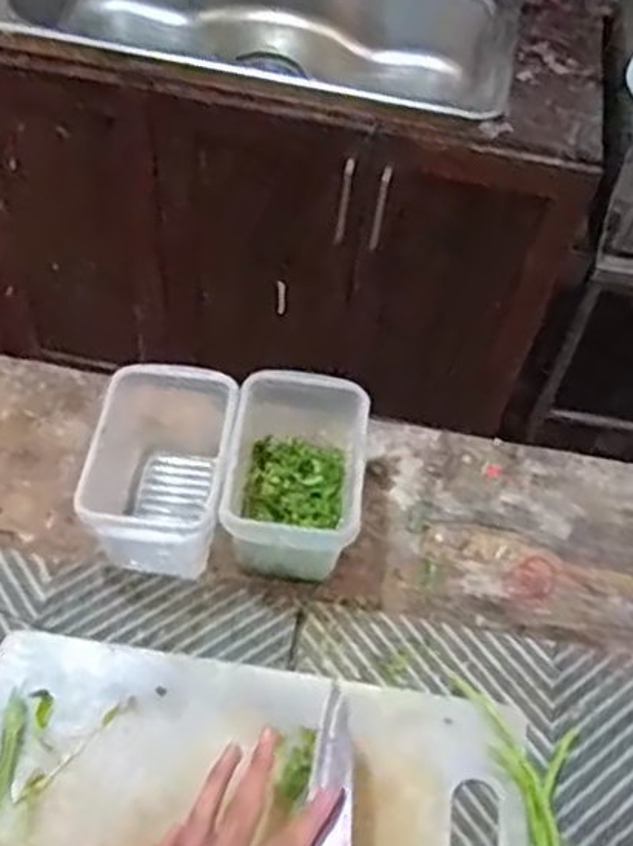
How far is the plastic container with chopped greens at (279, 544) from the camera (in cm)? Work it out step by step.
Opposite edges: (294, 371), (294, 580)
True size ≈ 17.2 cm
Size in pixels = 580 − 371 = 209 px
Focal length ≈ 920 px
Depth = focal length × true size / size in pixels = 920 × 17.2 / 209 = 75.7 cm
